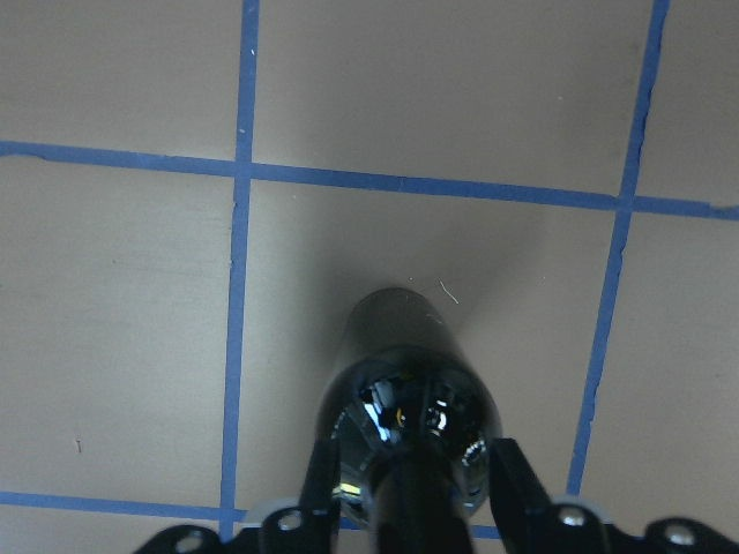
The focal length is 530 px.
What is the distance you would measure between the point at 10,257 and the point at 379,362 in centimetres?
28.0

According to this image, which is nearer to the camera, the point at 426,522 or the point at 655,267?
the point at 426,522

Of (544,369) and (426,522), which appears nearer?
(426,522)

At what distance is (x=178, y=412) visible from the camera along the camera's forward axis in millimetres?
361

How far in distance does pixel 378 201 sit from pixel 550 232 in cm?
11.2

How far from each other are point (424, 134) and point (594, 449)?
0.244 metres

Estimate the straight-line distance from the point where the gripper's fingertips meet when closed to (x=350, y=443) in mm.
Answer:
25

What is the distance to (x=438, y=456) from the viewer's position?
0.154 m

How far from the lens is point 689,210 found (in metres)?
0.340

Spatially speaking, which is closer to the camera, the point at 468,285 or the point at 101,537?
the point at 468,285

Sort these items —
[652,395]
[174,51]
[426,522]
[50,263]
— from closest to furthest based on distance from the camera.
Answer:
[426,522] → [174,51] → [50,263] → [652,395]

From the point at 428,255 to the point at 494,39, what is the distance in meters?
0.136

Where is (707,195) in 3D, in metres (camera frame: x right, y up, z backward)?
(0.211, 0.051, -0.338)

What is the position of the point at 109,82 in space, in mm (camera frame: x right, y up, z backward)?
(-160, 117, -321)

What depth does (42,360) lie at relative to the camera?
0.353 m

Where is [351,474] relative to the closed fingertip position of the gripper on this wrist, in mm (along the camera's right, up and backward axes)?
(-19, -5, -11)

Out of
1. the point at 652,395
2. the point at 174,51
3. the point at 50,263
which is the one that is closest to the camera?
the point at 174,51

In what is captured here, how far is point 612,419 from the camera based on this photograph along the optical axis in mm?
366

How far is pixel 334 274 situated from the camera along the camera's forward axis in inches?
13.57

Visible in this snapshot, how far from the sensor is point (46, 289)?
34.4cm

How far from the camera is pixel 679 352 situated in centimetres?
35.8

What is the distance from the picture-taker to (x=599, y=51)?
32.1 cm

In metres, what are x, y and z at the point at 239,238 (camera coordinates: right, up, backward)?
(-0.086, 0.024, -0.340)

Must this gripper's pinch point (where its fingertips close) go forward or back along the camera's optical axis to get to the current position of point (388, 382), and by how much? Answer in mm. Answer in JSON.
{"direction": "forward", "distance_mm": 23}

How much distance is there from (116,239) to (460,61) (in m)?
0.241

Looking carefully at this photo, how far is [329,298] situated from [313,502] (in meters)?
0.230

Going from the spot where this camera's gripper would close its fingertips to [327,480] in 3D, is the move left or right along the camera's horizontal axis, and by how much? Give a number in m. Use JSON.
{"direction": "left", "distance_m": 0.024}
